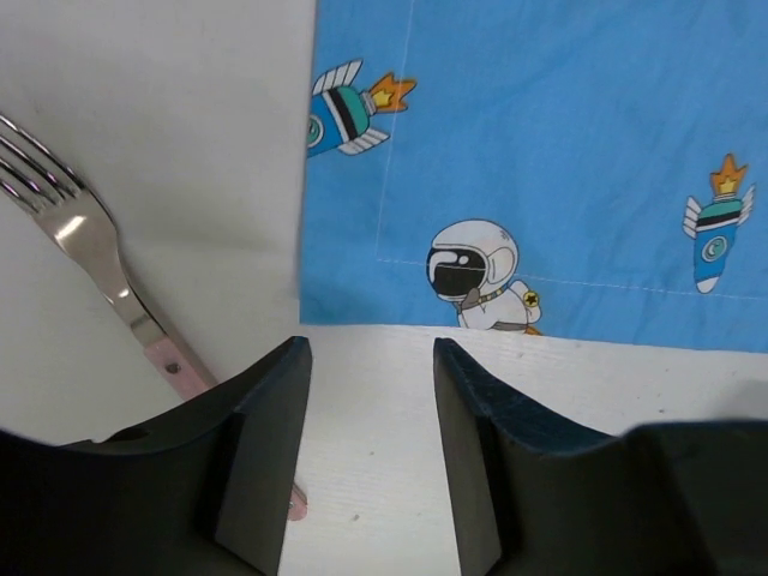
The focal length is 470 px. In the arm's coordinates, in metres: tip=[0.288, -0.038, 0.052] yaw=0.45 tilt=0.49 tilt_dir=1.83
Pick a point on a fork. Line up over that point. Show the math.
Fork: pixel (43, 186)
Spot straight below the gripper: (363, 298)
Gap right in the image ≈ -0.105 m
Gap up in the image ≈ 0.047 m
Image right, in the arm's axes = (cos(yaw), sin(yaw)) = (cos(0.45), sin(0.45)) = (0.900, 0.435)
Image up, in the arm's axes = (-sin(yaw), cos(yaw)) = (-0.435, 0.900)
Move = gap right × image right + gap up × image up = -0.105 × (0.900, 0.435) + 0.047 × (-0.435, 0.900) = (-0.115, -0.003) m
Goal = tip + move = (0.288, -0.038) + (-0.115, -0.003) = (0.173, -0.041) m
Length of the move = √((-0.115)² + (-0.003)²) = 0.115 m
Lined up already (within 0.02 m)? 0.115 ≥ 0.02, so no
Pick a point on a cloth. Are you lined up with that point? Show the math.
Cloth: pixel (532, 167)
Spot straight below the gripper: (363, 298)
Gap right in the image ≈ 0.061 m
Gap up in the image ≈ 0.049 m
Image right, in the arm's axes = (cos(yaw), sin(yaw)) = (cos(0.45), sin(0.45)) = (0.900, 0.435)
Image up, in the arm's axes = (-sin(yaw), cos(yaw)) = (-0.435, 0.900)
Move = gap right × image right + gap up × image up = 0.061 × (0.900, 0.435) + 0.049 × (-0.435, 0.900) = (0.034, 0.071) m
Goal = tip + move = (0.288, -0.038) + (0.034, 0.071) = (0.322, 0.033) m
Length of the move = √(0.034² + 0.071²) = 0.079 m
Lined up (within 0.02 m)? 0.079 ≥ 0.02, so no
